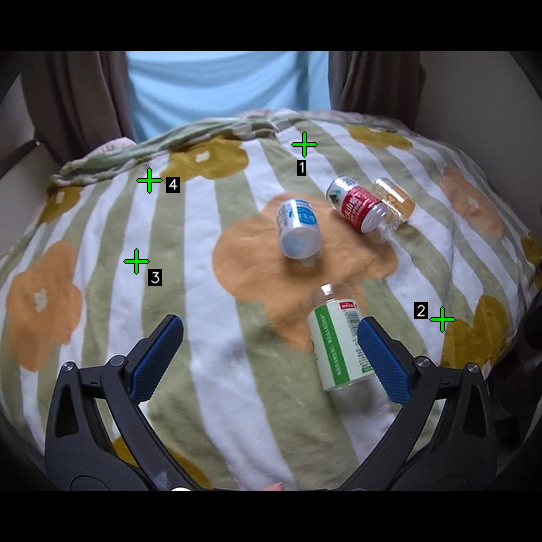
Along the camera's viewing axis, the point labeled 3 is 31.0 cm out.
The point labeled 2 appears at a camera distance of 21.2 cm.
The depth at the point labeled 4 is 44.9 cm.
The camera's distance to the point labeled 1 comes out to 51.0 cm.
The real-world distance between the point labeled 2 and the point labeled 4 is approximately 67.3 cm.
